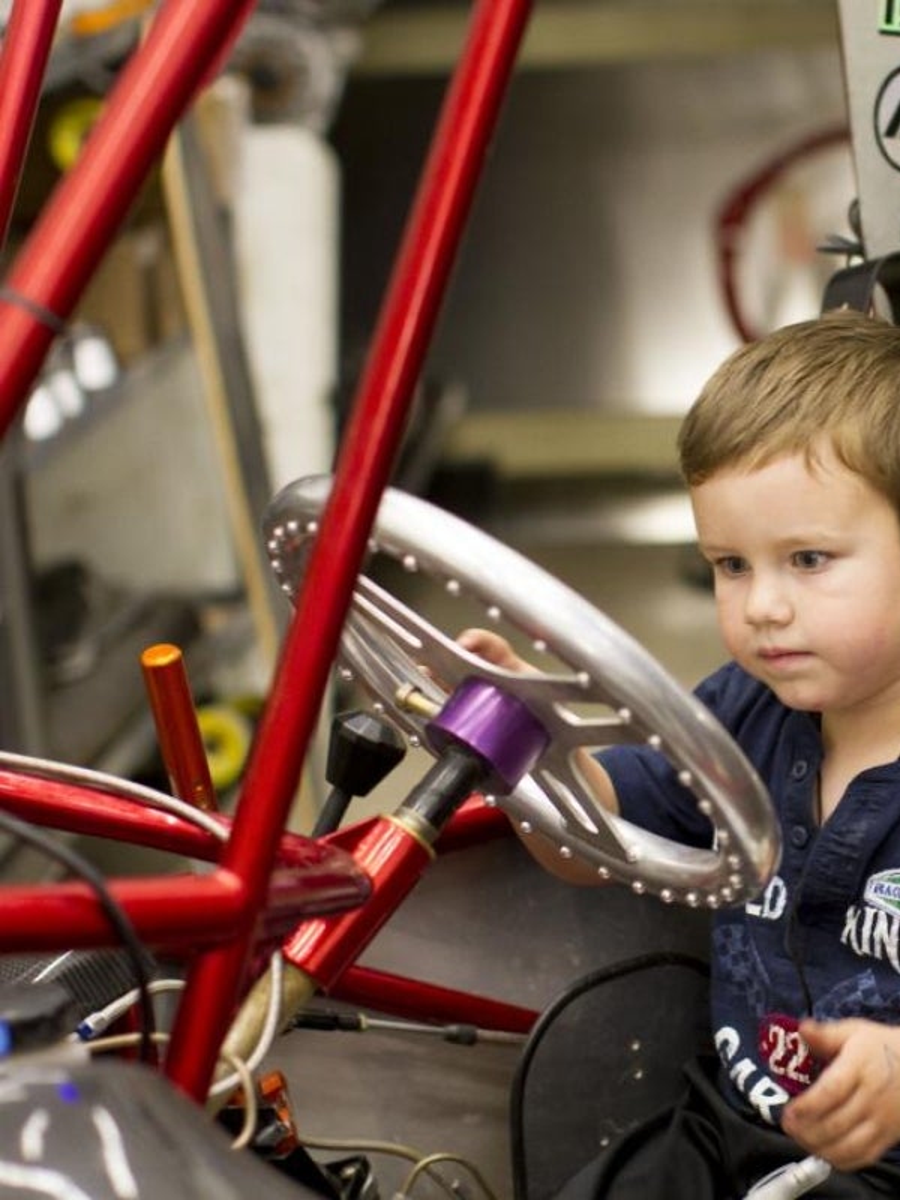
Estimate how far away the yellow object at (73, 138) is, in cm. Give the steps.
Opposite edges: (97, 97), (59, 172)
Actual size ≈ 7.0 cm
Size in pixels = √((97 − 59)² + (172 − 97)²) = 84 px
Focal length ≈ 4550 px
Depth = focal length × actual size / size in pixels = 4550 × 7.0 / 84 = 379.2 cm
